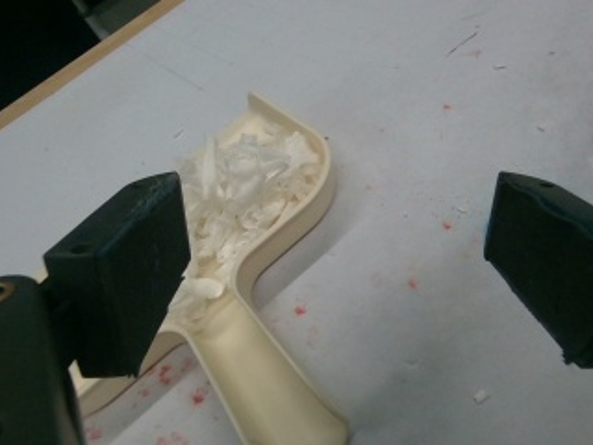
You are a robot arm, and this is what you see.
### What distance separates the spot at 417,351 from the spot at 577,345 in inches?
The distance is about 2.7 in.

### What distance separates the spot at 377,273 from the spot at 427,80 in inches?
The distance is about 4.7 in.

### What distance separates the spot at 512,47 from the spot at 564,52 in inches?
The distance is about 1.0 in.

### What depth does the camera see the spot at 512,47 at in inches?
Close to 8.2 in.

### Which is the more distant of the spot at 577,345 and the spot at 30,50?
The more distant is the spot at 30,50.

